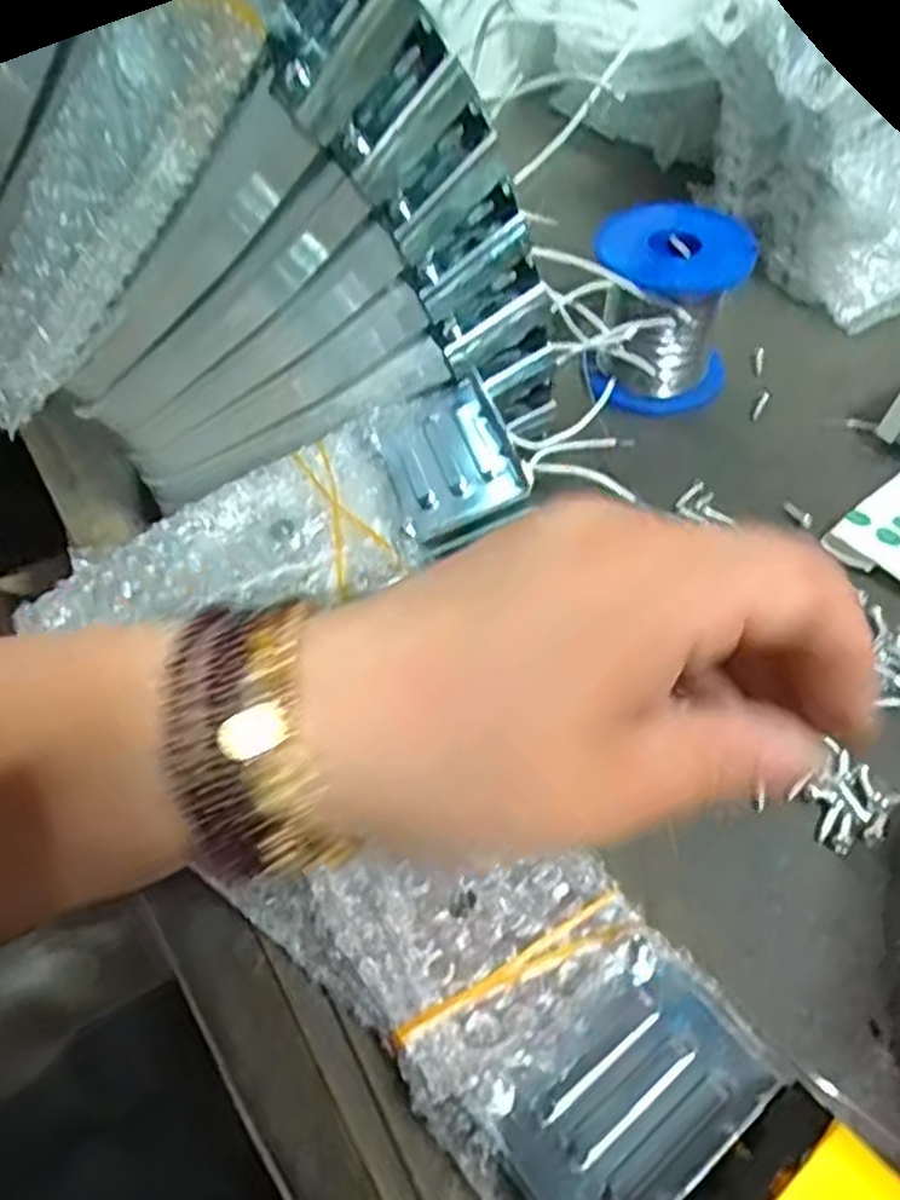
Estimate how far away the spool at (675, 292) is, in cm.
38.0
